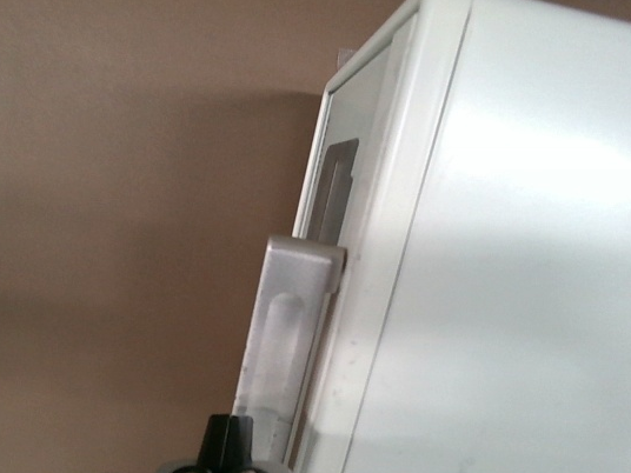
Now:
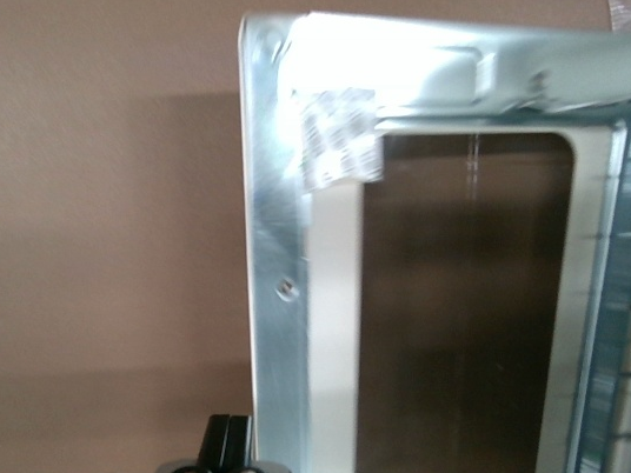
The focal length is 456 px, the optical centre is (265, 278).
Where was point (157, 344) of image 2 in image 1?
[4, 222]
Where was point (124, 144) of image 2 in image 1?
[5, 77]
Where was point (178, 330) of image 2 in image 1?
[21, 216]
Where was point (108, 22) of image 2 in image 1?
out of view
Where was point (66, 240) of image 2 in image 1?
out of view
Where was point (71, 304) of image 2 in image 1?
out of view
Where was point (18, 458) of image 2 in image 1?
out of view
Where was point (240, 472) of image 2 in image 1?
on the gripper
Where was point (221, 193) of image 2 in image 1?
[67, 128]
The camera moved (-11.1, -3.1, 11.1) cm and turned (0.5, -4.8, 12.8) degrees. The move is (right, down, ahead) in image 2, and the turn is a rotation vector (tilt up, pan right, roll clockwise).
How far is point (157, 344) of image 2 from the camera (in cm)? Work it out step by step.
Match in image 1: (4, 222)
Lens distortion: small
Corrected for the turn = (4, 222) rotated by (-0.5, 4.8, -12.8) degrees = (47, 281)
Parallax in x = 47 - 157 = -110 px
Pixels from centre = 47 - 265 = -218 px
Depth = (focal length · move right - pixels from centre · move ahead) / parallax = (456 · (-11.1) - (-218) · 11.1) / (-110) = (-5061.6 - (-2419.8)) / (-110) = -2641.8 / (-110) = 24.0 cm
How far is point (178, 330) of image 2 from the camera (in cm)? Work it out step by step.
Match in image 1: (21, 216)
Lens distortion: small
Corrected for the turn = (21, 216) rotated by (-0.5, 4.8, -12.8) degrees = (61, 272)
Parallax in x = 61 - 178 = -117 px
Pixels from centre = 61 - 265 = -204 px
Depth = (focal length · move right - pixels from centre · move ahead) / parallax = (456 · (-11.1) - (-204) · 11.1) / (-117) = (-5061.6 - (-2264.4)) / (-117) = -2797.2 / (-117) = 23.9 cm
